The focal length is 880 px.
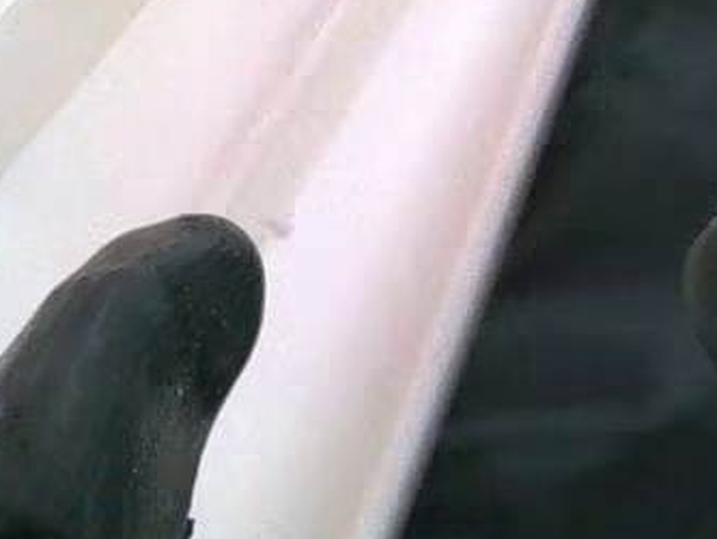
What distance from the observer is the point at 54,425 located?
6.3 centimetres

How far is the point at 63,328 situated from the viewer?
0.071 m

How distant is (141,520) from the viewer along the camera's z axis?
72 millimetres

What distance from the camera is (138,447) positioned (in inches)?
2.77

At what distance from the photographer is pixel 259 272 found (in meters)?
0.104
